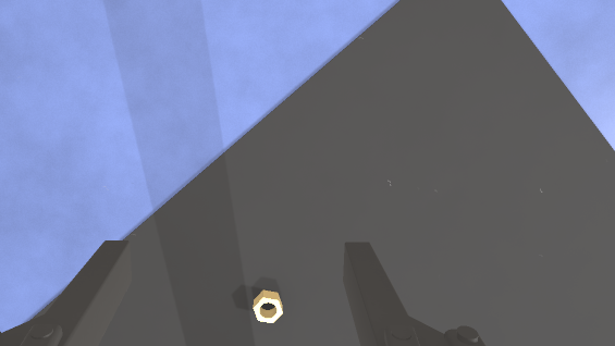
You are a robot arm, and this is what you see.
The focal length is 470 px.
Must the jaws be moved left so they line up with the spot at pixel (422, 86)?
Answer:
no
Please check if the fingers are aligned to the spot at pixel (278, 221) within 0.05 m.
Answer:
no
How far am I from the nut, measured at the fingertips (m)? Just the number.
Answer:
0.220
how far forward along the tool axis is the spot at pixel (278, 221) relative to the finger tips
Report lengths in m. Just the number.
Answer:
0.176
